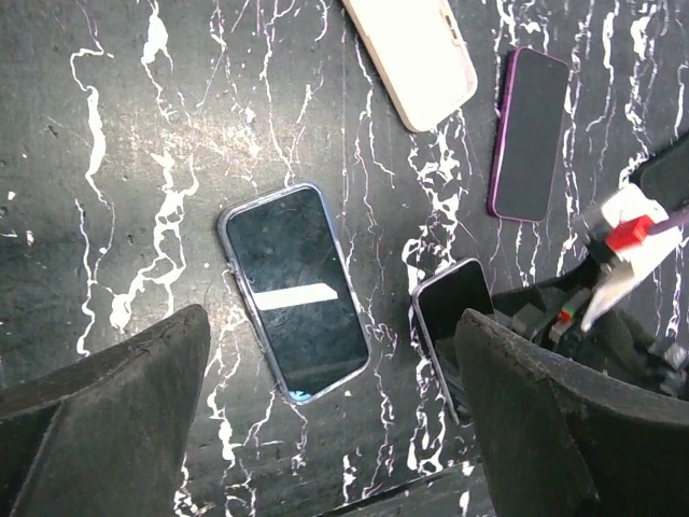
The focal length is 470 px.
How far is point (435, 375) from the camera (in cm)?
40.6
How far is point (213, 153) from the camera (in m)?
0.294
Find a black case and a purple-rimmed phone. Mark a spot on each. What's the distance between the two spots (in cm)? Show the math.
Black case: pixel (676, 166), depth ≈ 53.0 cm
Purple-rimmed phone: pixel (528, 136), depth ≈ 41.1 cm
Gap in the image plane ≈ 22.1 cm
Depth gap = 53.0 - 41.1 = 11.9 cm
Straight-line distance = √(gap in the image plane² + depth gap²) = √(22.1² + 11.9²) = 25.1 cm
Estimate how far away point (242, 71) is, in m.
0.296
